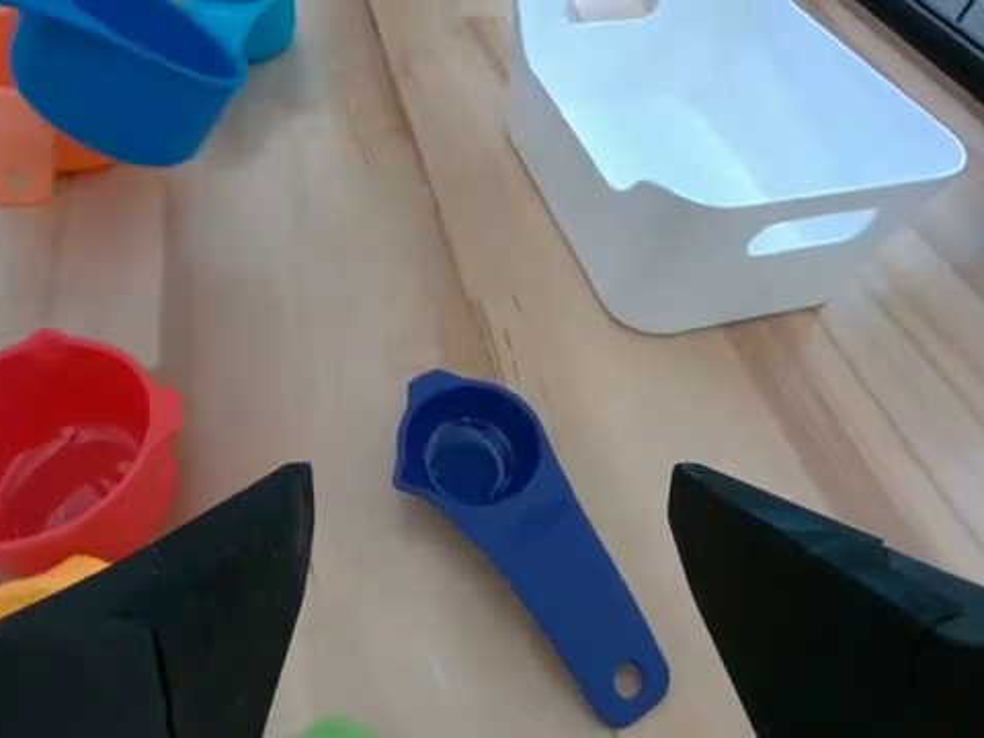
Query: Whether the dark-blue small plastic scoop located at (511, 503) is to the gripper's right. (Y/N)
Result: Y
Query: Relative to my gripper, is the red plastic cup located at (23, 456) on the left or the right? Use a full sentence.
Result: For alignment with the red plastic cup located at (23, 456), the direction of travel is left.
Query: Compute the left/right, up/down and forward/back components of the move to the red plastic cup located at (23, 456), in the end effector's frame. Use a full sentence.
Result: Using the gripper's own axes, the move from the fingertips to the red plastic cup located at (23, 456) is 6.5 inches left, 2.3 inches down and 4.7 inches forward.
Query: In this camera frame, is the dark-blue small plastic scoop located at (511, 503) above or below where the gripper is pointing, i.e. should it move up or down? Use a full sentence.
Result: In the camera picture, the jaws need to travel toward the dark-blue small plastic scoop located at (511, 503) by going down.
